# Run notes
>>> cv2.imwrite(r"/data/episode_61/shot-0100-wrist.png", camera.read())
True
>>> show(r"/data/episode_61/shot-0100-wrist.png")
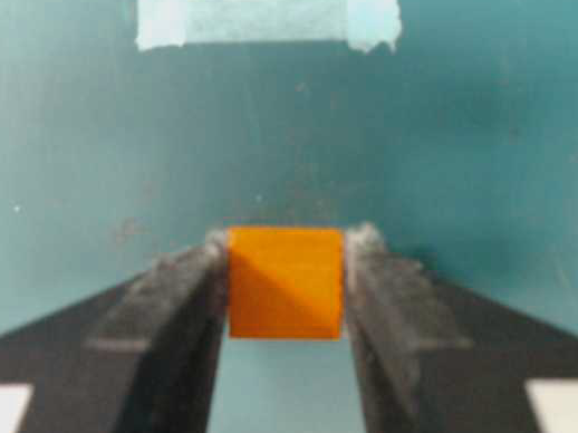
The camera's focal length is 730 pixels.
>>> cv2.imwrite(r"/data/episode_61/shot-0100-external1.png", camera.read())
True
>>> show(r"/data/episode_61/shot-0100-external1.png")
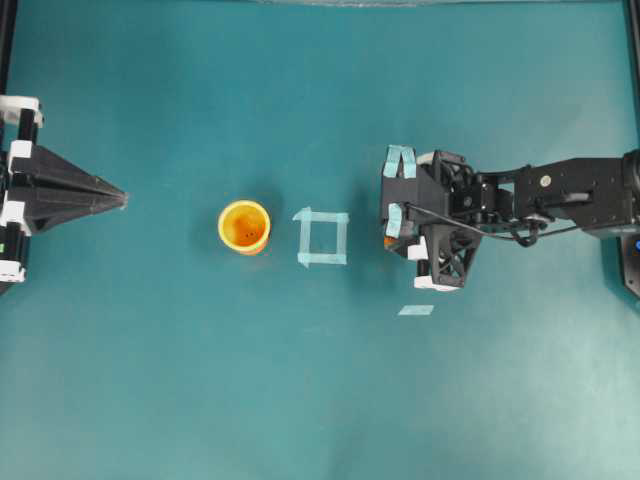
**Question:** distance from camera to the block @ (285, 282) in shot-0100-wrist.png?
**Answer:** approximately 15.3cm

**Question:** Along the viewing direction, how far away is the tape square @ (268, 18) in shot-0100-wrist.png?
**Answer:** approximately 18.5cm

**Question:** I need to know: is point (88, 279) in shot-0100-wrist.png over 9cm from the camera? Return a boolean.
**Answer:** true

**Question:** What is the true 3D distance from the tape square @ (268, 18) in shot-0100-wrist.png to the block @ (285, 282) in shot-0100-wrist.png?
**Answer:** approximately 7.2cm

